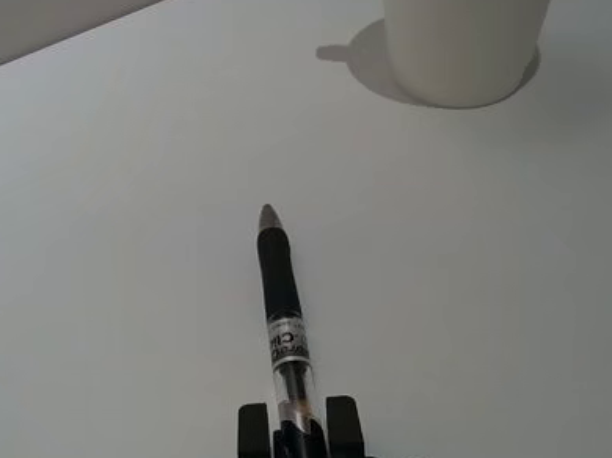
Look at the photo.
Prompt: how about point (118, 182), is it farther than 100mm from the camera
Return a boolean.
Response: true

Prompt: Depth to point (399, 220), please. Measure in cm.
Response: 21.6

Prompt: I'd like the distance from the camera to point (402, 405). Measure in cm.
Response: 16.8

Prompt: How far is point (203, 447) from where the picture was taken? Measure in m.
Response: 0.166

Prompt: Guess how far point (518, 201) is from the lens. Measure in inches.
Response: 8.6

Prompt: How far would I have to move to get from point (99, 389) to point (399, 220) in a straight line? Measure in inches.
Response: 4.4

